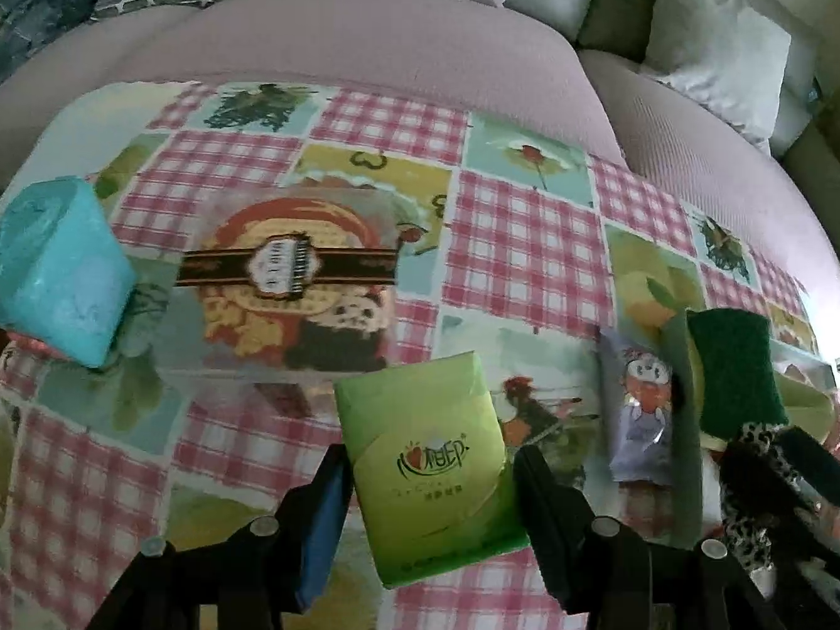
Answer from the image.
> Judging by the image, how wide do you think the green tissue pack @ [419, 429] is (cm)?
Close to 4.3 cm.
